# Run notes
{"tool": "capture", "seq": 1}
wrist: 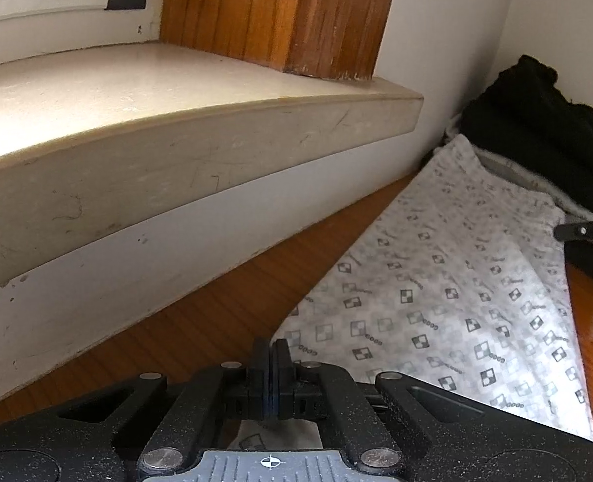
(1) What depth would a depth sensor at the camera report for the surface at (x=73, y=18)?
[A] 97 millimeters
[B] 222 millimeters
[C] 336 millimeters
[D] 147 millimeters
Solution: [D] 147 millimeters
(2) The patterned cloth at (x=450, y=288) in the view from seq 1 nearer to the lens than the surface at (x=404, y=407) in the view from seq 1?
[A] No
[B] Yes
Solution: [A] No
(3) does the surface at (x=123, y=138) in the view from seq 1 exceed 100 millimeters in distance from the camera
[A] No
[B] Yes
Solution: [A] No
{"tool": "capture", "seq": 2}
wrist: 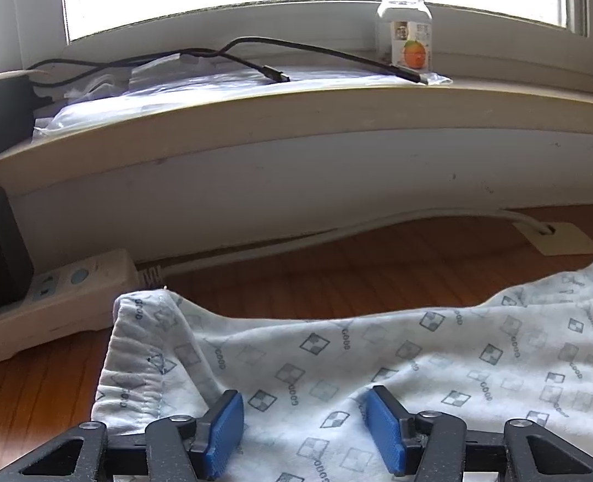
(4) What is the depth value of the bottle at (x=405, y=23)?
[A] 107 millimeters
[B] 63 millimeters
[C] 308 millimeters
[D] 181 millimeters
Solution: [C] 308 millimeters
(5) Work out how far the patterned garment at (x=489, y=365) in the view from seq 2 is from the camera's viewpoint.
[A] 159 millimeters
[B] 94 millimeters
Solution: [A] 159 millimeters
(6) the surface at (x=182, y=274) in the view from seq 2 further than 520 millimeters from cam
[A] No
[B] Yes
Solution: [A] No
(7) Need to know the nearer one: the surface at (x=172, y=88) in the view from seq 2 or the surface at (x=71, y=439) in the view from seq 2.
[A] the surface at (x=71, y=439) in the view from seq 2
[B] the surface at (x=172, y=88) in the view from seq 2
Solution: [A] the surface at (x=71, y=439) in the view from seq 2
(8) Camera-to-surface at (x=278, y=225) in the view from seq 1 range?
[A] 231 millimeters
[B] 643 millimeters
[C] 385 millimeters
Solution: [A] 231 millimeters
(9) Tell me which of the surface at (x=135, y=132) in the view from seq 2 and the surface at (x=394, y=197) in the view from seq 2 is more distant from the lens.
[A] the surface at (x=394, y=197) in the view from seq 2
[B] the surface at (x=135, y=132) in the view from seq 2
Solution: [A] the surface at (x=394, y=197) in the view from seq 2
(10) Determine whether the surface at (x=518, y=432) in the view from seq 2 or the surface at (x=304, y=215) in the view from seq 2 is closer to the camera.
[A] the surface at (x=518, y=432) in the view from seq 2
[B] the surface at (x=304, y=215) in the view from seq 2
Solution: [A] the surface at (x=518, y=432) in the view from seq 2
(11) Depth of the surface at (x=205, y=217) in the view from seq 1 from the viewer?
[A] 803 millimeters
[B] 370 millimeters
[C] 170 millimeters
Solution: [C] 170 millimeters
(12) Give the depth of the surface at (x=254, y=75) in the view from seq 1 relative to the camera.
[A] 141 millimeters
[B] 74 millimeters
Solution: [A] 141 millimeters
